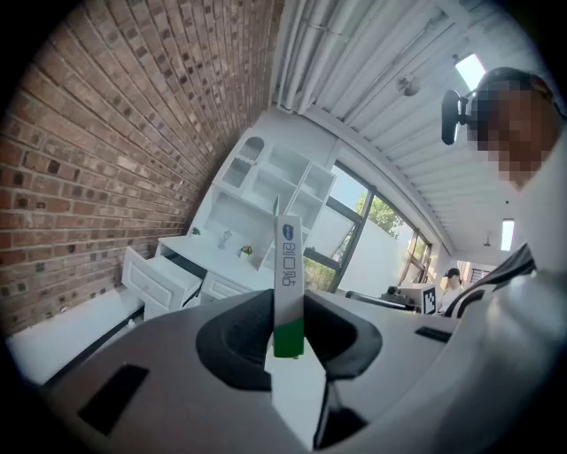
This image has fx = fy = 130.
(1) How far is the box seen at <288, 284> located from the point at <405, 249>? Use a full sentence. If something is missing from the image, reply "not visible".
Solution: A straight line from the box seen at <288, 284> to the point at <405, 249> would be 349 centimeters long.
